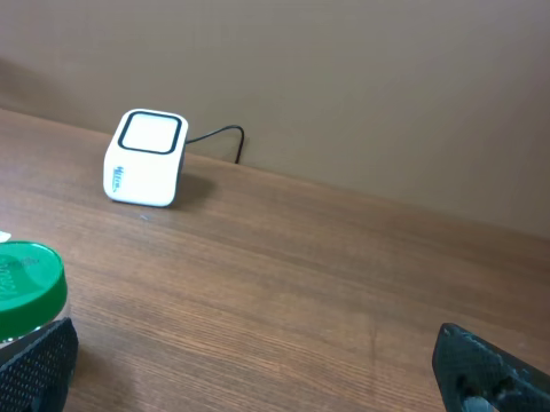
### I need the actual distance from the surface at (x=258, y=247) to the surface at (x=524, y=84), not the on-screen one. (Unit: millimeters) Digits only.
423

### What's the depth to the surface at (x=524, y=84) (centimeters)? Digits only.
51.5

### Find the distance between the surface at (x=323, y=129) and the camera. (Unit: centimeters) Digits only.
58.7

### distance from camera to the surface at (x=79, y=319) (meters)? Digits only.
0.293

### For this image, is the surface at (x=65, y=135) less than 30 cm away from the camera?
no

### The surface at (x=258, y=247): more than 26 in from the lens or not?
no

